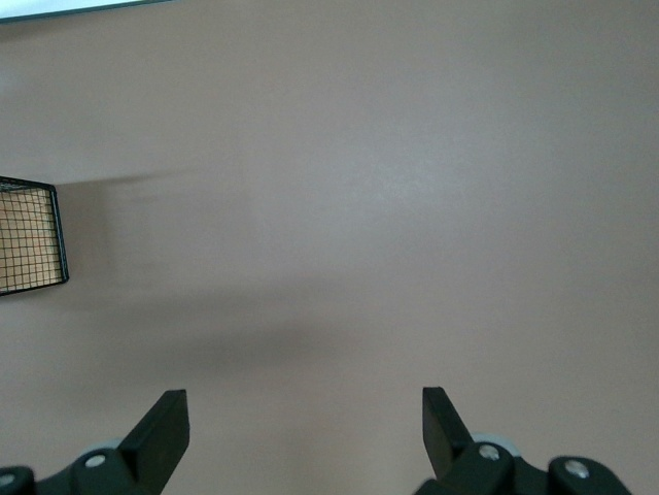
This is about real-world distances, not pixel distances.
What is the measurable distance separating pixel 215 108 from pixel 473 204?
0.428m

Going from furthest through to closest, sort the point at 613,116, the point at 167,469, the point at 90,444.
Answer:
the point at 90,444
the point at 613,116
the point at 167,469

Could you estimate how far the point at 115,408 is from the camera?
65.8cm

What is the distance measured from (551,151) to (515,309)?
25.2 cm

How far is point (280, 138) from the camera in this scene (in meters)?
0.621

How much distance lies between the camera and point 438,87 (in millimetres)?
608

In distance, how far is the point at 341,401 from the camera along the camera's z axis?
64.6 cm

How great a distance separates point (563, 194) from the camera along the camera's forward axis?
0.612 m

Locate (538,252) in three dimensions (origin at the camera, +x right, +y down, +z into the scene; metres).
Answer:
(0.322, 0.005, 0.620)

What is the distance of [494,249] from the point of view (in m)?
0.621

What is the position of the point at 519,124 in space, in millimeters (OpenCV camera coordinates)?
(288, -191, 607)

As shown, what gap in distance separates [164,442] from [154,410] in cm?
1.1

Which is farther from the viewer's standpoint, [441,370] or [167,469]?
[441,370]

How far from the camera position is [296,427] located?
0.651 m

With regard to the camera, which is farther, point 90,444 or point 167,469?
point 90,444

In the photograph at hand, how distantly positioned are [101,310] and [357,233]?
437 millimetres

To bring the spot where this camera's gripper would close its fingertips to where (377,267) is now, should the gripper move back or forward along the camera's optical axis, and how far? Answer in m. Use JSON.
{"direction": "forward", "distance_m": 0.466}

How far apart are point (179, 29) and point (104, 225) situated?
33.1 cm

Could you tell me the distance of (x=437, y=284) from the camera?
628 millimetres

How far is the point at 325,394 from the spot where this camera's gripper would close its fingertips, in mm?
513

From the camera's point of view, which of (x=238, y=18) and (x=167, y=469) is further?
(x=238, y=18)

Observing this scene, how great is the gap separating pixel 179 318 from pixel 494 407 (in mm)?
530

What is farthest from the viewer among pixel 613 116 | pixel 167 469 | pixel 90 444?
pixel 90 444

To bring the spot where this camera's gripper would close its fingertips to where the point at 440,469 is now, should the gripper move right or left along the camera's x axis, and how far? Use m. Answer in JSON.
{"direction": "right", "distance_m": 0.045}

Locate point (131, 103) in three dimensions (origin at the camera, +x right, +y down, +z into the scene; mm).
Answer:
(-317, -230, 624)

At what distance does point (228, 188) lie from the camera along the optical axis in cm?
62.9

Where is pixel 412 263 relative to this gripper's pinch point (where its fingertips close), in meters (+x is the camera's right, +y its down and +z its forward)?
(0.137, -0.037, 0.463)
